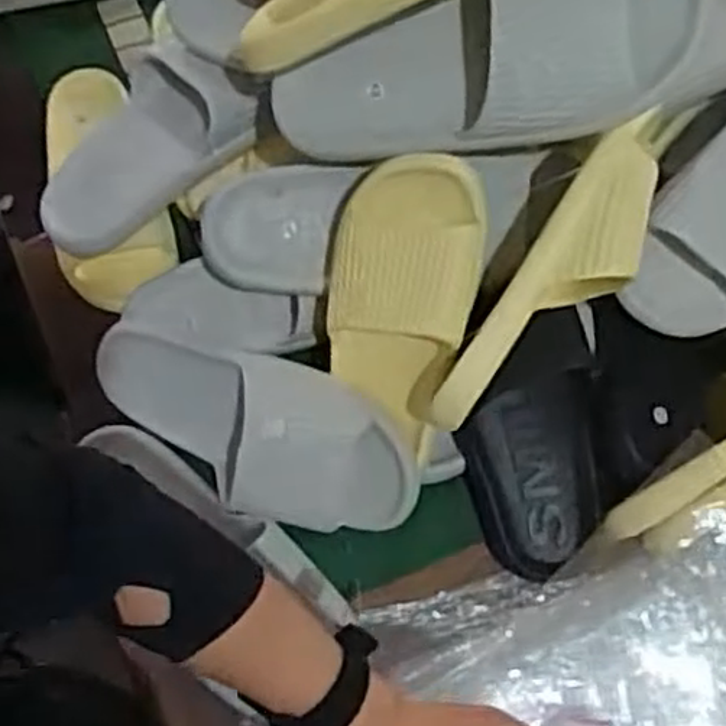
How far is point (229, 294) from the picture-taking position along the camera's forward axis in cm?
76.0

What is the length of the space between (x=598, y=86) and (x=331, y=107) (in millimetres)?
173

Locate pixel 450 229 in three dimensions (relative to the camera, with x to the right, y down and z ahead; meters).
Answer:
(0.057, -0.087, 0.647)

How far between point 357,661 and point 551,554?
9.81 inches

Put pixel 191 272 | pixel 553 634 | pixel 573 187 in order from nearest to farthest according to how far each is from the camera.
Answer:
pixel 573 187 < pixel 553 634 < pixel 191 272

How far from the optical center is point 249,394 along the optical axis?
2.287 ft

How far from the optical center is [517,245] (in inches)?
24.98

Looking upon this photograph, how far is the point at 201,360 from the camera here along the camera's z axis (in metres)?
0.71

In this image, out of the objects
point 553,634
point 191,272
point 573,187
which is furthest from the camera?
point 191,272

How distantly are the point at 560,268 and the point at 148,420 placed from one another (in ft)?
1.11

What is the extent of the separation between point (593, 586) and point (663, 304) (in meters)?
0.21

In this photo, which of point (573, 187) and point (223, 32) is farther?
point (223, 32)

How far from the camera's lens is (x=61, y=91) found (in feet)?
2.80

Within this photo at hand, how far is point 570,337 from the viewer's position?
2.309 ft

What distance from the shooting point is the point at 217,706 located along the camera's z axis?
691 mm

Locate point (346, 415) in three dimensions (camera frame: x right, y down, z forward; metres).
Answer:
(-0.012, 0.039, 0.689)

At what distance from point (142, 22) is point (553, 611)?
2.115ft

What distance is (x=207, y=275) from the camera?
2.487 ft

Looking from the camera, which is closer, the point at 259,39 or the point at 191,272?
the point at 259,39

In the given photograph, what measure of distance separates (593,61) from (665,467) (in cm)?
28.9

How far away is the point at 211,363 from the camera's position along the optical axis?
2.326ft

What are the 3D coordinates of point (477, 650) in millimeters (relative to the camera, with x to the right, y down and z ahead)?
(85, 213, 693)
